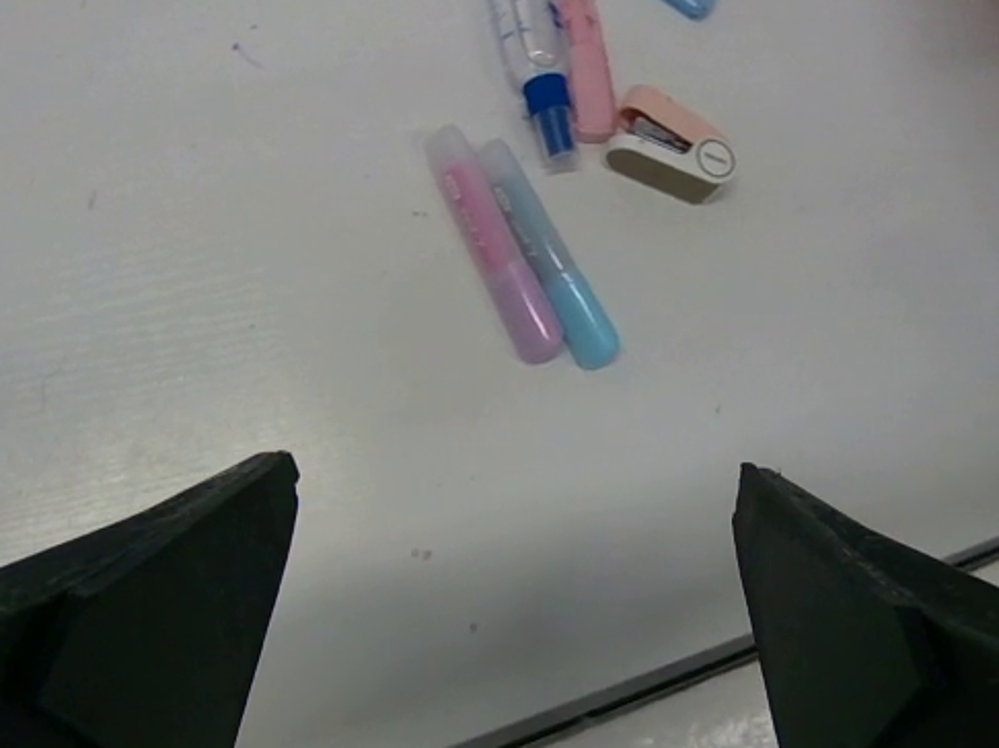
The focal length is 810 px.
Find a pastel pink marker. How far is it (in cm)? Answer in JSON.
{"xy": [527, 313], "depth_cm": 37.5}
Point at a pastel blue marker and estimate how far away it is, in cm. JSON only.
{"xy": [590, 333], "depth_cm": 38.0}
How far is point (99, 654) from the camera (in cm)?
8.6
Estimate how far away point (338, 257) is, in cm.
37.1
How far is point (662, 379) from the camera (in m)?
0.403
